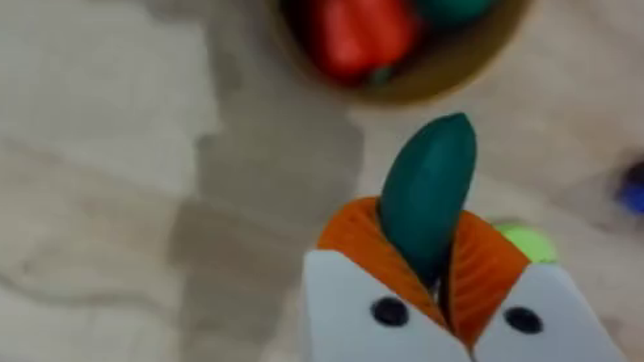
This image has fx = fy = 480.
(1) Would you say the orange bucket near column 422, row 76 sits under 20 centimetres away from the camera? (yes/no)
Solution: no
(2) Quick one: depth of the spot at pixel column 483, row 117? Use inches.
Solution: about 14.6 inches
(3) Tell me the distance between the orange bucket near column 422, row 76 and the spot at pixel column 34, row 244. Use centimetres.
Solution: about 26.2 centimetres
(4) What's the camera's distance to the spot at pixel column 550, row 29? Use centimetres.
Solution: about 36.5 centimetres
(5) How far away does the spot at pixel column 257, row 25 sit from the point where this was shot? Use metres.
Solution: about 0.301 metres
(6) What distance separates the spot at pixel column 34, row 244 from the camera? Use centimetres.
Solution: about 29.5 centimetres
